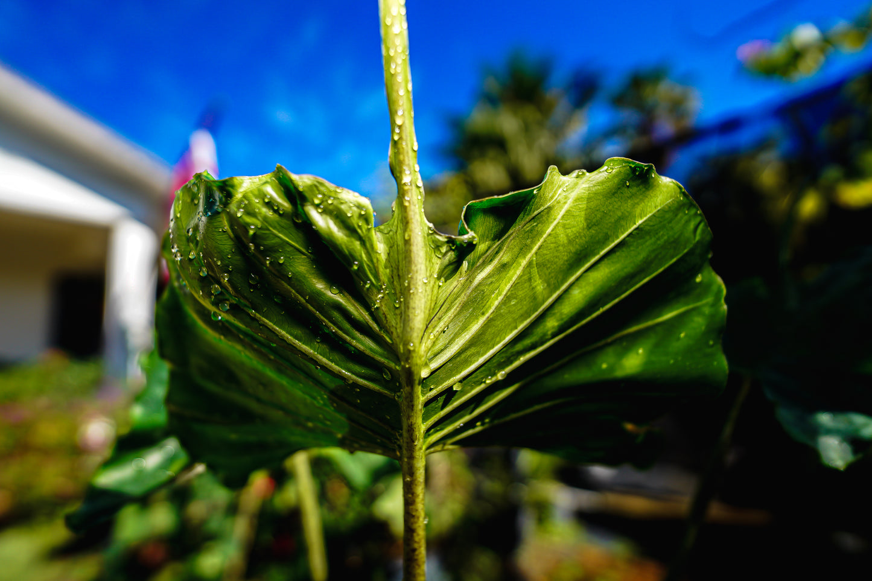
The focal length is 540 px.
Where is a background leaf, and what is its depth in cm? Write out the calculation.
Pixel: (134, 455)
Edge pixels: (80, 530), (166, 365)
Apparent span = √((166 − 80)² + (530 − 365)²) = 186 px
Physical span ≈ 12.6 cm
Depth = focal length × physical span / apparent span = 540 × 12.6 / 186 = 36.6 cm
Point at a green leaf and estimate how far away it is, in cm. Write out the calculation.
Pixel: (493, 315)
Edge pixels: (162, 328), (724, 311)
Apparent span = √((724 − 162)² + (328 − 311)²) = 562 px
Physical span ≈ 27.3 cm
Depth = focal length × physical span / apparent span = 540 × 27.3 / 562 = 26.2 cm
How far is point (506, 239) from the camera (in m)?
0.256
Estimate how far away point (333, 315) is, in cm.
25.6
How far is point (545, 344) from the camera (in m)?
0.272
